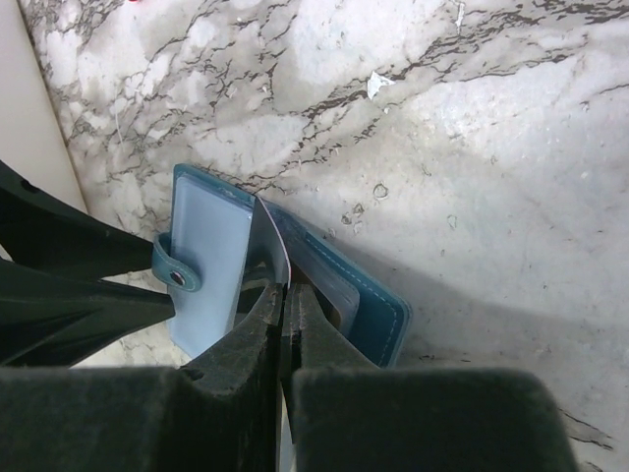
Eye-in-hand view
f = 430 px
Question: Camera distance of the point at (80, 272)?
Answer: 0.236 meters.

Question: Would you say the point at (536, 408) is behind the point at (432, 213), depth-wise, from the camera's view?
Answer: Nope.

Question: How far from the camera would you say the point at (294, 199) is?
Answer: 0.183 meters.

